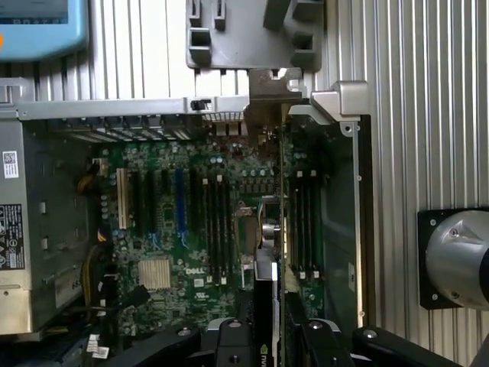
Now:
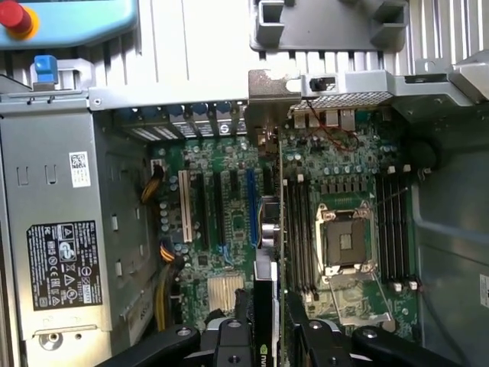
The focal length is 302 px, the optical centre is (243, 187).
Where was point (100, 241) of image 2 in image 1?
[25, 220]
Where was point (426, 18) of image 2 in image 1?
[342, 45]
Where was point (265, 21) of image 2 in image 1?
[193, 44]
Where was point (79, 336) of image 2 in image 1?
[6, 293]
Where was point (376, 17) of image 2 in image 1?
[294, 43]
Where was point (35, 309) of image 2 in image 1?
out of view
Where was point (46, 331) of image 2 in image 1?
out of view
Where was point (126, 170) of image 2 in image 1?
[62, 166]
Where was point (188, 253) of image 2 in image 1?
[124, 238]
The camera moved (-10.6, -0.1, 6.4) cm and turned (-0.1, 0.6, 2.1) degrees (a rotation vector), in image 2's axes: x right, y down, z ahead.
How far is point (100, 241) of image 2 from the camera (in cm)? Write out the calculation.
Same point in image 1: (25, 220)
Lens distortion: small
Corrected for the turn = (25, 220) rotated by (0.1, -0.6, -2.1) degrees = (22, 228)
Shift in x = 22 - 100 = -78 px
Pixels from centre = 22 - 243 = -221 px
Depth = (focal length * move right - pixels from centre * move ahead) / shift = (302 * (-10.6) - (-221) * 6.4) / (-78) = (-3201.2 - (-1414.4)) / (-78) = -1786.8 / (-78) = 22.9 cm
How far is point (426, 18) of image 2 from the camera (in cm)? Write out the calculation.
Same point in image 1: (342, 45)
Lens distortion: small
Corrected for the turn = (342, 45) rotated by (0.1, -0.6, -2.1) degrees = (333, 41)
Shift in x = 333 - 426 = -93 px
Pixels from centre = 333 - 243 = 90 px
Depth = (focal length * move right - pixels from centre * move ahead) / shift = (302 * (-10.6) - 90 * 6.4) / (-93) = (-3201.2 - 576) / (-93) = -3777.2 / (-93) = 40.6 cm
